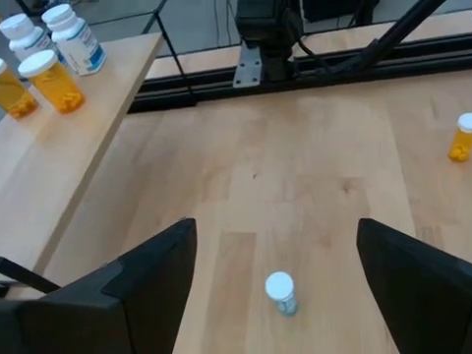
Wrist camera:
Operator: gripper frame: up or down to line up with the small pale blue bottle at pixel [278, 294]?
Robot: down
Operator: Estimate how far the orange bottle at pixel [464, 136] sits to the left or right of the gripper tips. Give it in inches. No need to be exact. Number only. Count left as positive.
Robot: -9
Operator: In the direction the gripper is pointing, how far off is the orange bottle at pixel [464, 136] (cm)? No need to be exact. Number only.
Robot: 27
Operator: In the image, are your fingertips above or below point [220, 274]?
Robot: above
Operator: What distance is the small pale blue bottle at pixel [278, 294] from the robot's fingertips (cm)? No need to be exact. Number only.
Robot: 20
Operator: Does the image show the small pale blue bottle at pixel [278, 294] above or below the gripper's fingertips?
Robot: below
